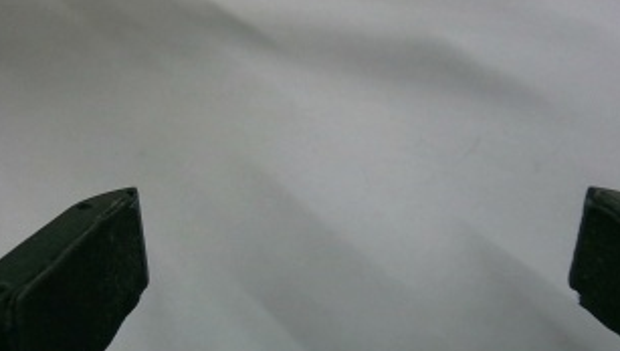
Let me know whether the surface at <356, 35> is farther from the camera than 12 cm.
A: No B: Yes
B
Let me know whether the surface at <263, 247> is farther from the camera than 30 cm.
A: No B: Yes
A
Let me know whether the surface at <524, 190> is farther from the camera than 9 cm.
A: No B: Yes
B
